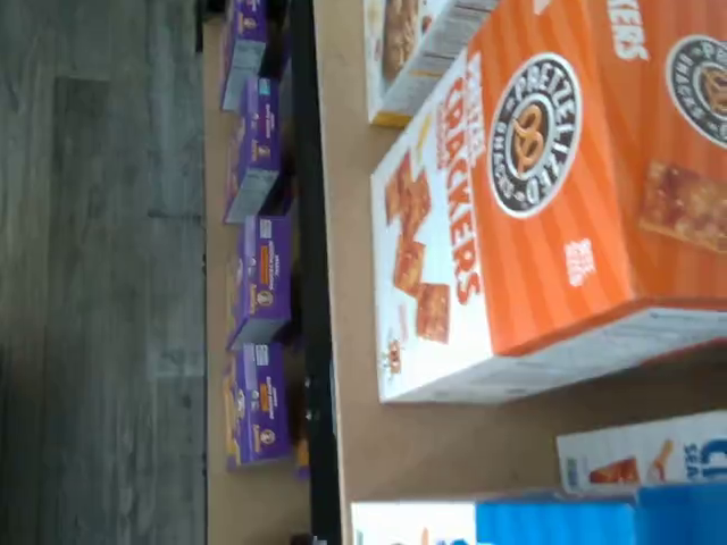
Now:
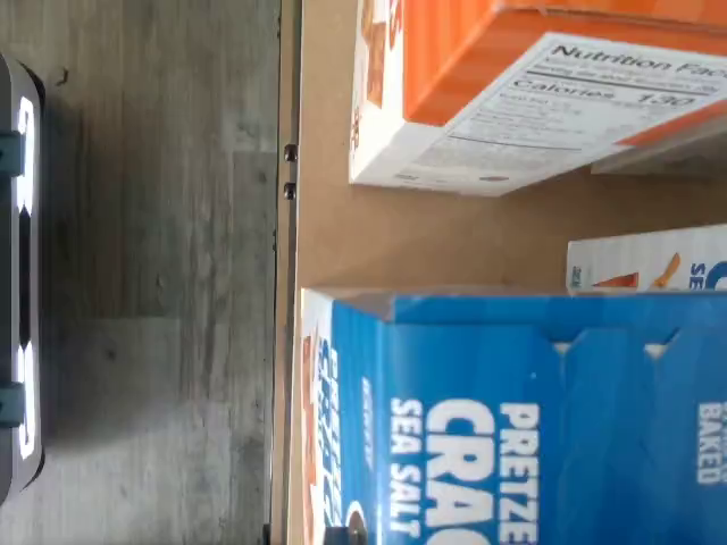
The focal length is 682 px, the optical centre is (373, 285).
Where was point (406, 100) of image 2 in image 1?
[495, 341]
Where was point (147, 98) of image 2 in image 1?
[69, 334]
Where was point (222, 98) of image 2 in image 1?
[145, 329]
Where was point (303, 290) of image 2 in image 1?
[355, 504]
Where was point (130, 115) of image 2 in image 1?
[51, 351]
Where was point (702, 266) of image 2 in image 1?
[694, 446]
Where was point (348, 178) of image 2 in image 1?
[378, 398]
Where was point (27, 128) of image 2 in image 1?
out of view
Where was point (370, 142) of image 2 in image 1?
[428, 370]
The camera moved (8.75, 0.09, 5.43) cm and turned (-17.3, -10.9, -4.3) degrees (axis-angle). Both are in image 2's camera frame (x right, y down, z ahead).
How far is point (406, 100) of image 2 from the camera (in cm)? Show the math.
In image 1: (495, 341)
Lens distortion: small
Without the rotation = (495, 341) rotated by (17.3, 10.9, 4.3) degrees = (643, 144)
Shift in x = 643 − 406 = 237 px
Pixels from centre = 643 − 373 = 270 px
Depth = (focal length × move right − pixels from centre × move ahead) / shift = (682 × 8.75 − 270 × 5.43) / 237 = (5967.5 − 1466.1) / 237 = 4501.4 / 237 = 19.0 cm
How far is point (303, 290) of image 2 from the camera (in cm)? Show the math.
In image 1: (355, 504)
Lens distortion: small
Without the rotation = (355, 504) rotated by (17.3, 10.9, 4.3) degrees = (476, 295)
Shift in x = 476 − 303 = 173 px
Pixels from centre = 476 − 373 = 103 px
Depth = (focal length × move right − pixels from centre × move ahead) / shift = (682 × 8.75 − 103 × 5.43) / 173 = (5967.5 − 559.29) / 173 = 5408.21 / 173 = 31.3 cm
